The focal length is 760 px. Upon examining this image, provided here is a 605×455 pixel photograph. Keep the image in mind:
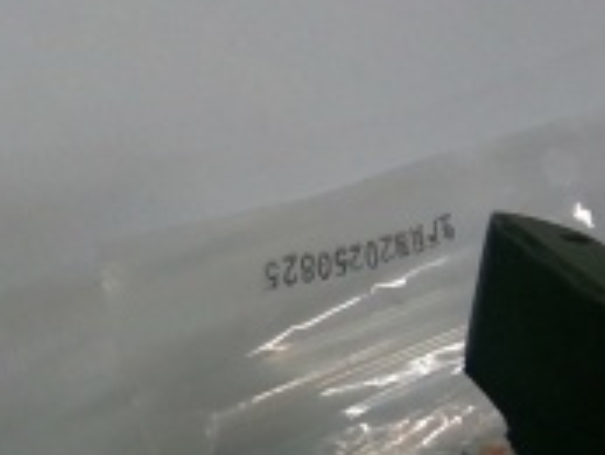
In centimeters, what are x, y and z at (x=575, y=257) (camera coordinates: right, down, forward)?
(2.9, 0.3, 9.0)

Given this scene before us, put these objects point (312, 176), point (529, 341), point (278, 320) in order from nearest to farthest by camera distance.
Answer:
1. point (529, 341)
2. point (278, 320)
3. point (312, 176)

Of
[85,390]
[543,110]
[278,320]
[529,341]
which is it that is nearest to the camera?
[529,341]

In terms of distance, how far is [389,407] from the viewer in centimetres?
13.2

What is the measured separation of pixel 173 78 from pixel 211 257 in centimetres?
4.2

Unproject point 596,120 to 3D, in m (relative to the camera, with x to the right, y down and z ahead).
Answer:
(0.068, -0.025, 0.197)

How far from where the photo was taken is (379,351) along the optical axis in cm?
13.7

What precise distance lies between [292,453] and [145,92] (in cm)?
7.5

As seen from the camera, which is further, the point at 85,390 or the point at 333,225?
the point at 333,225

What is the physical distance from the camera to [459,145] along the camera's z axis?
175mm

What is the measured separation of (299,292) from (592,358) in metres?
0.063

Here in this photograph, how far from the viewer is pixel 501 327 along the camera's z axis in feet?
0.313

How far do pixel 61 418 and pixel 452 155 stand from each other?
4.04 inches

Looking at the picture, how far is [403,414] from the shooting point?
0.132 metres

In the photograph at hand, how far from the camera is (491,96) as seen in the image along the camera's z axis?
0.618 feet

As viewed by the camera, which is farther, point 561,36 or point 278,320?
point 561,36

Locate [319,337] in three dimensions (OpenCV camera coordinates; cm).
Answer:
(0.2, 1.9, 13.4)

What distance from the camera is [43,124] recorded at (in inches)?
5.34

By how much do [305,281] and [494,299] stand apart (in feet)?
0.158

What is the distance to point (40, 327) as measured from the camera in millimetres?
114

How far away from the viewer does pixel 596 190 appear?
18.3 cm

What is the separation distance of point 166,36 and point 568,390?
110mm
